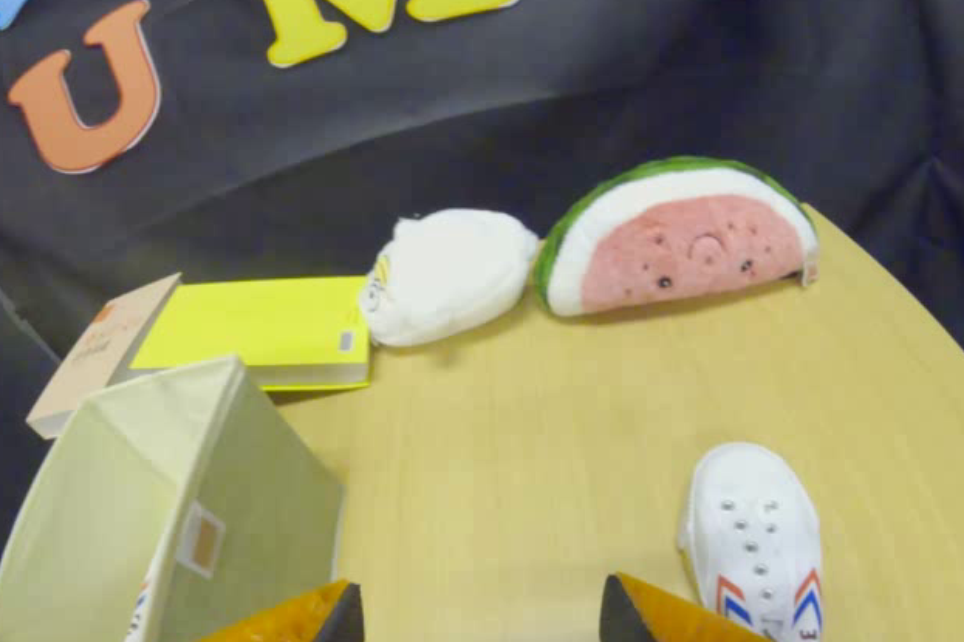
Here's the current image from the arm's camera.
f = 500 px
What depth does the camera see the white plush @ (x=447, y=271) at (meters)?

Close to 0.460 meters.

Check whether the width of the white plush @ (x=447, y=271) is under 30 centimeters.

Yes.

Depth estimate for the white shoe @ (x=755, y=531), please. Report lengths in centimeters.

Maybe 24.4 centimeters.

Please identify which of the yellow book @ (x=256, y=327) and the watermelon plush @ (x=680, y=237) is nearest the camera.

The watermelon plush is the nearer one.

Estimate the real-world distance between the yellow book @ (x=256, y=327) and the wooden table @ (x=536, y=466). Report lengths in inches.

Best guess: 13.5 inches.

